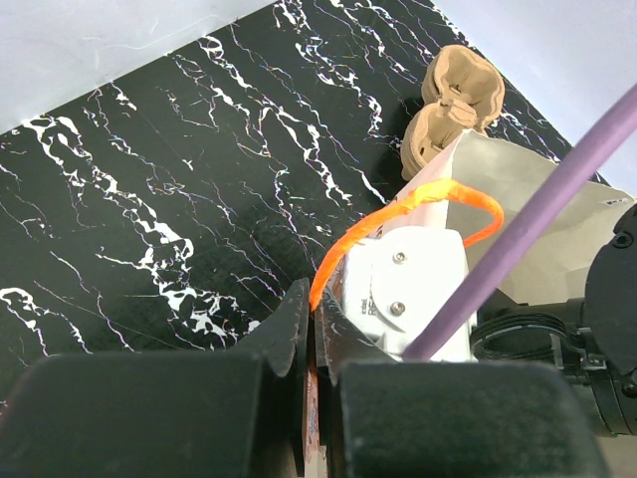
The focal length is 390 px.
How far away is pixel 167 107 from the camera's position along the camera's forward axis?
0.447 m

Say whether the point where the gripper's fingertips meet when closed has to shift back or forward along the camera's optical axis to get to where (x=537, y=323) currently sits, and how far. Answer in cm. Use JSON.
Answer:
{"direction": "forward", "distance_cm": 2.7}

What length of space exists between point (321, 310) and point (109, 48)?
0.422 metres

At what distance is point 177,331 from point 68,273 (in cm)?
11.6

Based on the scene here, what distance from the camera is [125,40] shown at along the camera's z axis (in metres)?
0.407

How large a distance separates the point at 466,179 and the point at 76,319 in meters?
0.353

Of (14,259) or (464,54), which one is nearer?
(14,259)

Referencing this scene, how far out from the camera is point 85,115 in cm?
41.6

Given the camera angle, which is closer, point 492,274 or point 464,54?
point 492,274

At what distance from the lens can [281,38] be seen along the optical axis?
20.75 inches

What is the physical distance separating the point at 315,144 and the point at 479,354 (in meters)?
0.360

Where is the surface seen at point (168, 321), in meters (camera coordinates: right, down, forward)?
(-0.147, 0.077, 0.377)

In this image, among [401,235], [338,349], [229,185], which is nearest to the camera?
[338,349]

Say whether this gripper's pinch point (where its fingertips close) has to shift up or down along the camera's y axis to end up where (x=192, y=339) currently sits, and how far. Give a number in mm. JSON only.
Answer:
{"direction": "down", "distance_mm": 75}

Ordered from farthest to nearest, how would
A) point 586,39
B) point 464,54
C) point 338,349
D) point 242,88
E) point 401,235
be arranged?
point 586,39 → point 464,54 → point 242,88 → point 401,235 → point 338,349

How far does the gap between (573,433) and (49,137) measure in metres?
0.490

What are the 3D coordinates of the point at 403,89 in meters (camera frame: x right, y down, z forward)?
(0.122, -0.224, 0.563)

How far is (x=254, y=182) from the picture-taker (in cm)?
44.9

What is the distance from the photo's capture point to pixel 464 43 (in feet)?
2.090

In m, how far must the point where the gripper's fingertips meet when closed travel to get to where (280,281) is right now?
0.277

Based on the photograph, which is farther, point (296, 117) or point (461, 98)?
point (461, 98)

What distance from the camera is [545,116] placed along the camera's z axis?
0.638m

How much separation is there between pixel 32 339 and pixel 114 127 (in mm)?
228

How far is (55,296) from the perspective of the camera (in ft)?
1.167

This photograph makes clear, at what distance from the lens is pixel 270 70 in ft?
1.657

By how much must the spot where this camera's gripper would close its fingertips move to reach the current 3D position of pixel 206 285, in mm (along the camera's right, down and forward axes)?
(-114, 24, 249)

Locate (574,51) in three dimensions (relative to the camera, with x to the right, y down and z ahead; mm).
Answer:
(394, -296, 594)
